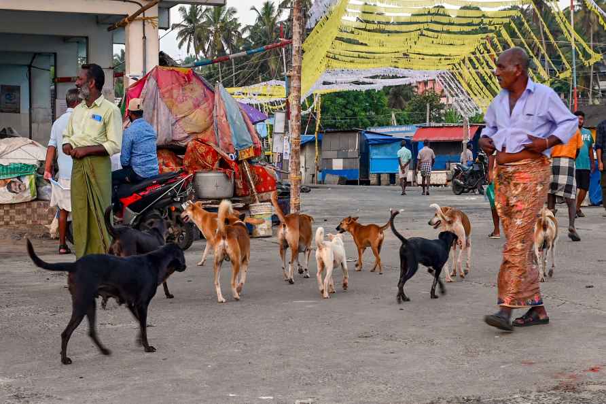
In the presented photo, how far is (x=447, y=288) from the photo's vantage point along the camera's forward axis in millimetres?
8102

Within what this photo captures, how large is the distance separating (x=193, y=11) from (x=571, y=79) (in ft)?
111

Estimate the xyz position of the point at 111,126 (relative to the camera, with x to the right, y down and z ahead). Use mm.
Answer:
(-1844, -724, 7648)

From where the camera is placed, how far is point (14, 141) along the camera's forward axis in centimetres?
1413

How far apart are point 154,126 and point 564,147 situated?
6.51 m

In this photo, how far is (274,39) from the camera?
70.7 meters

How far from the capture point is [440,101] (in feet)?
242

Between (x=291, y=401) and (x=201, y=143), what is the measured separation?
915 cm

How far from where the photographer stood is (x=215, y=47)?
70.8 meters

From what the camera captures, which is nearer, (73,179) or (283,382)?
(283,382)

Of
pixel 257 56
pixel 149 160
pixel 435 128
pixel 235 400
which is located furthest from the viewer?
pixel 257 56

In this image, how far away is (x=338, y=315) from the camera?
6.71m

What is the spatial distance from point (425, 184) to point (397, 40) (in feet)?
29.9

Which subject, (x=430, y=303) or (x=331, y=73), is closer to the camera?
(x=430, y=303)

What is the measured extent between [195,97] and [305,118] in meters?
53.1

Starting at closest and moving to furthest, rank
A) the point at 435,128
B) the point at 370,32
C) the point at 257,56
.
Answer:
the point at 370,32
the point at 435,128
the point at 257,56

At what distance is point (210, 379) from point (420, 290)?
378 cm

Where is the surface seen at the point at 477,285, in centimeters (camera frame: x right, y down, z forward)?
(181, 87, 826)

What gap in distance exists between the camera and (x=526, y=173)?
5.95 m

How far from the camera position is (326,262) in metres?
7.50

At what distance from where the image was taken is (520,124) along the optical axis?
19.5ft

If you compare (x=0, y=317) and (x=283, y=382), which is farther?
(x=0, y=317)

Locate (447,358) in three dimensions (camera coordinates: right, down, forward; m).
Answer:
(0.94, 1.01, 5.16)
